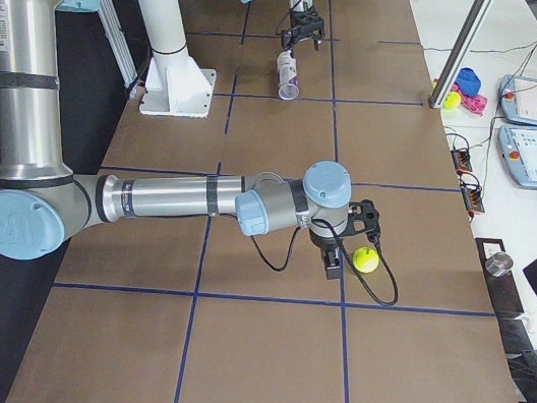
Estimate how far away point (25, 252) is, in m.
0.579
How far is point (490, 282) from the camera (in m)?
1.056
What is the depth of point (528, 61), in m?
1.741
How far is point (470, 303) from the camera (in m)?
1.006
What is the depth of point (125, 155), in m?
1.299
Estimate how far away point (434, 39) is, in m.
1.874
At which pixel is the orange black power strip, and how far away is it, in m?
(472, 194), 1.286 m
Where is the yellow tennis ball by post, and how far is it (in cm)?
(453, 99), 155.2 cm
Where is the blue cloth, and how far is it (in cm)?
(468, 81), 165.8 cm
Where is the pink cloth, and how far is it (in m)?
(477, 104), 1.571 m
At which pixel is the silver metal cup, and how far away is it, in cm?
(497, 264), 108.0 cm
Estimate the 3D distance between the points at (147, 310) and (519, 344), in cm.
100.8
